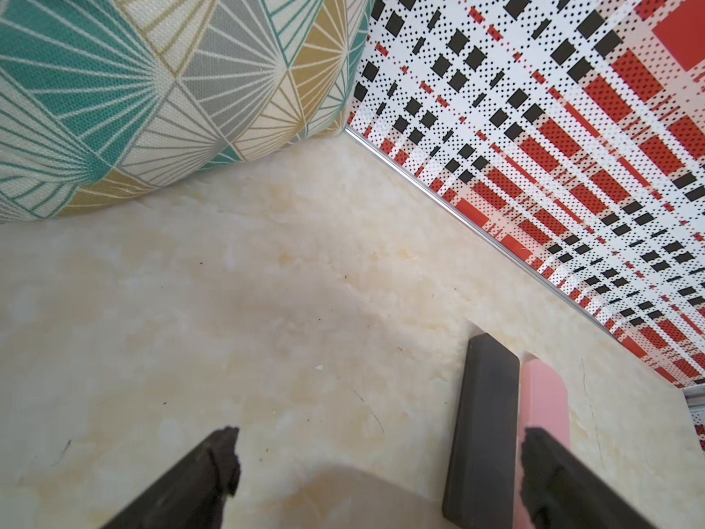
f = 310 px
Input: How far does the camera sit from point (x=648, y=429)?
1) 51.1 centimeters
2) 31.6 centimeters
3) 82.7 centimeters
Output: 1
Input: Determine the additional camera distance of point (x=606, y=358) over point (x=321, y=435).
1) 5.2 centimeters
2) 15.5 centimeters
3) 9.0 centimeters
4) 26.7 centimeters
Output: 4
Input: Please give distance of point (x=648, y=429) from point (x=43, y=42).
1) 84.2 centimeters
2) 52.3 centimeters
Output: 1
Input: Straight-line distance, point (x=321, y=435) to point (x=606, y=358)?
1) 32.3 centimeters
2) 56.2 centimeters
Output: 2
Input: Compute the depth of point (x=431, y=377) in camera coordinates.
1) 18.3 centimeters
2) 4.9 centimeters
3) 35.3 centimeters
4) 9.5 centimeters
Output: 3
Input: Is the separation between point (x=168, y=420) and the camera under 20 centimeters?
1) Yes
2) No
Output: 2
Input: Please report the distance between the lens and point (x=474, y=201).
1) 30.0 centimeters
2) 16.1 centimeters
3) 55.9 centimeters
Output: 3
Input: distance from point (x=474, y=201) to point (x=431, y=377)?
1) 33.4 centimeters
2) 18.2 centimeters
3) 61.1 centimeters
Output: 1
